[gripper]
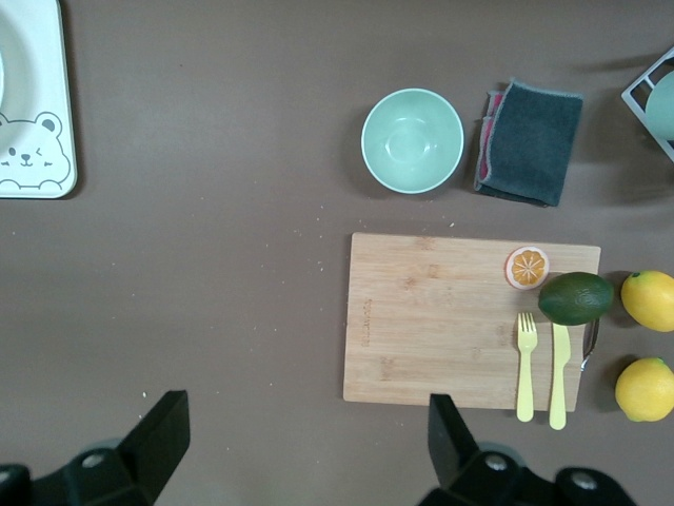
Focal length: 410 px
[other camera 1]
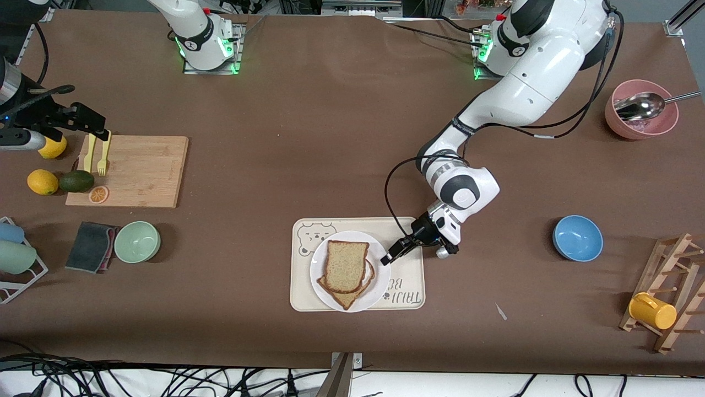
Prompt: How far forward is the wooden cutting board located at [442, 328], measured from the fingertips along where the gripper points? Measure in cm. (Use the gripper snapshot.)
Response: 38.0 centimeters.

